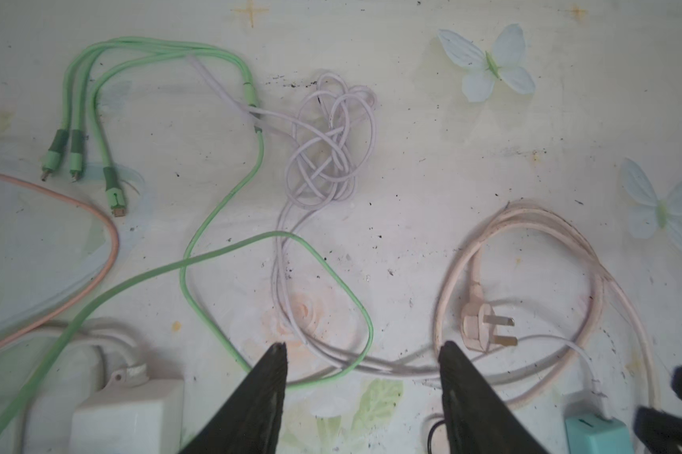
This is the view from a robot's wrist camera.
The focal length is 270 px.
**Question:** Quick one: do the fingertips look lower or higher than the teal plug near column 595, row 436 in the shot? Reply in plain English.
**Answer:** The fingertips are higher in the shot.

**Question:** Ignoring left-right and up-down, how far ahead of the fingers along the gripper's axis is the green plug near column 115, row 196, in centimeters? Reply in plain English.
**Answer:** For the fingertips to be even with the green plug near column 115, row 196, the arm must advance 12.8 centimeters.

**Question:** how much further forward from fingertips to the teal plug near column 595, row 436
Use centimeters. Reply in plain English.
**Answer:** The gripper's remaining advance to be level with the teal plug near column 595, row 436 is 5.3 centimeters.

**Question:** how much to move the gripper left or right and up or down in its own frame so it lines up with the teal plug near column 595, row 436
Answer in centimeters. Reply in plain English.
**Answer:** To center the teal plug near column 595, row 436 on the tool axis, the gripper moves 19.0 centimeters to the right and 16.7 centimeters down.

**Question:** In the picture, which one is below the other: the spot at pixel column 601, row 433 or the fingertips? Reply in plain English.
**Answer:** The spot at pixel column 601, row 433 appears below the fingertips in the picture.

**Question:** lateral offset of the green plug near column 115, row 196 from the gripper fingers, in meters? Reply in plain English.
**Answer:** Taken left-right from the claw, the green plug near column 115, row 196 is located 0.189 meters to the left.

